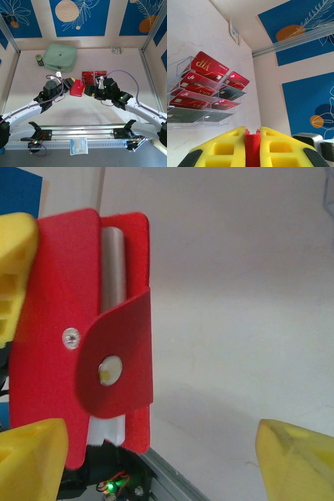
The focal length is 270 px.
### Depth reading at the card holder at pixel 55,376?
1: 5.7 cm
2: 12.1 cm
2

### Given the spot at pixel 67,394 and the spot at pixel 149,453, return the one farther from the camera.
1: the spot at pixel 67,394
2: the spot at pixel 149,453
2

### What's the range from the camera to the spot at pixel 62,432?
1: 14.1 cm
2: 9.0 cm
2

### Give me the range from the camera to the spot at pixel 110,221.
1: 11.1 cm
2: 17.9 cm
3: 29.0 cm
1

